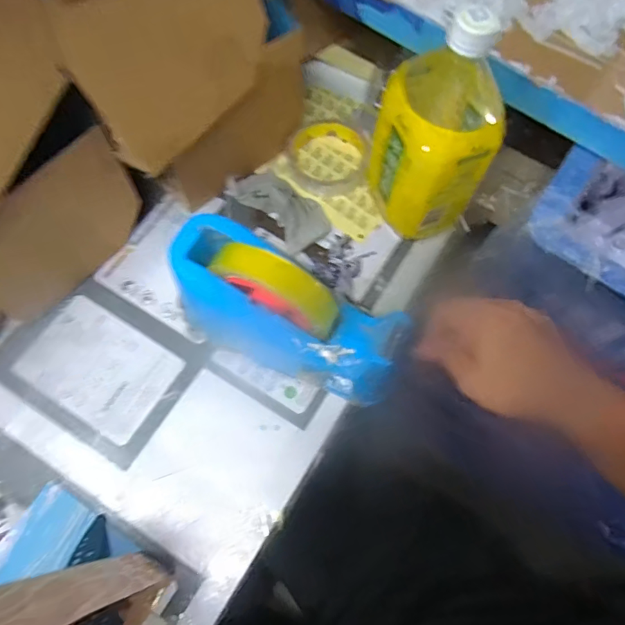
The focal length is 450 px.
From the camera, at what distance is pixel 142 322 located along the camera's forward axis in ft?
1.40

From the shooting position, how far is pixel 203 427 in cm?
39.8

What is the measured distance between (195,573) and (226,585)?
1.04 inches

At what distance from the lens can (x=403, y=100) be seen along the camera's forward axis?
355mm

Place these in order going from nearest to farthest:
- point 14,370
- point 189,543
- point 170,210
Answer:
point 189,543 < point 14,370 < point 170,210

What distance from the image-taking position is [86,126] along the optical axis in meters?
0.34

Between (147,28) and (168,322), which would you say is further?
(168,322)

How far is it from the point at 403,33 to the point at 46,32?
0.934ft

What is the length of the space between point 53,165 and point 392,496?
1.455 ft

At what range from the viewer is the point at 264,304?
33.9cm

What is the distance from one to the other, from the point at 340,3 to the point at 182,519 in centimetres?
47.3

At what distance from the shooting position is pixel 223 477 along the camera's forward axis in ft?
1.26

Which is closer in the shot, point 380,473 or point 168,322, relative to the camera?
point 168,322

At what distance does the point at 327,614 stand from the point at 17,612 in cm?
37.6

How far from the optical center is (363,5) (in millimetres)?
412

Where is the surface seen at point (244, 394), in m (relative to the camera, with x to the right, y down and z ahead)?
(-0.062, 0.075, 0.407)

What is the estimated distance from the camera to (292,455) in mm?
388

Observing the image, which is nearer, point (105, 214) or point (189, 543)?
point (189, 543)

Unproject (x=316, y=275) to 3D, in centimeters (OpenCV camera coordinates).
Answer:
(0.4, -3.6, 44.8)

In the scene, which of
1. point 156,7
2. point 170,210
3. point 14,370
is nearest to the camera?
point 156,7

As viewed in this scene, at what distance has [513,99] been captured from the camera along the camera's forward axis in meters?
0.40

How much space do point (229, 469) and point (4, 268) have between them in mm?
242

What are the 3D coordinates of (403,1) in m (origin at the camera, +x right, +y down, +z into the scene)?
(0.084, -0.288, 0.431)
